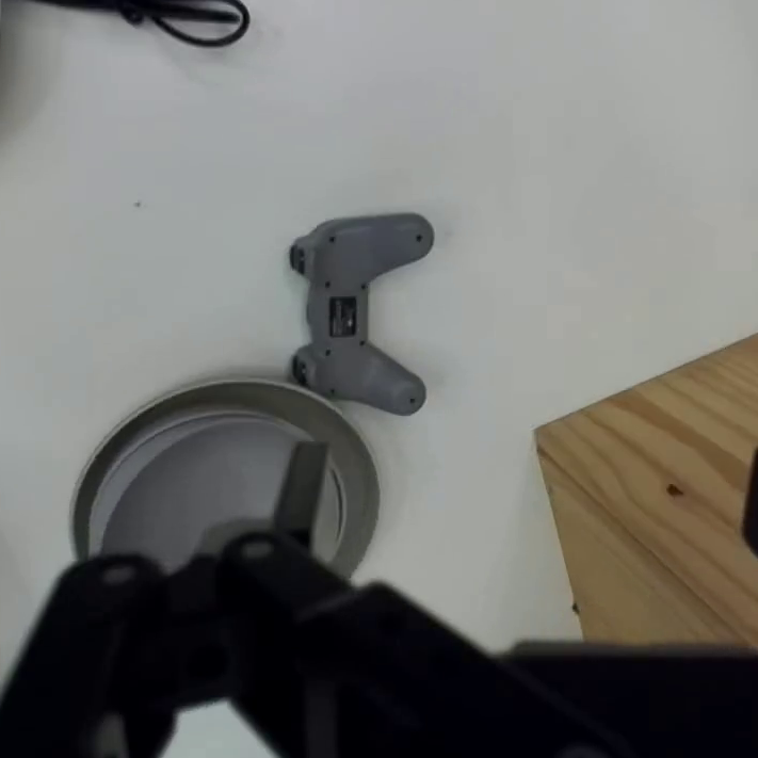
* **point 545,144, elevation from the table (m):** 0.00
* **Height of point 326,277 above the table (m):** 0.03
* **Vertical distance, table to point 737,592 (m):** 0.26
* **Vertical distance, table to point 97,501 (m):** 0.07
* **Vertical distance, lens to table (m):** 0.54
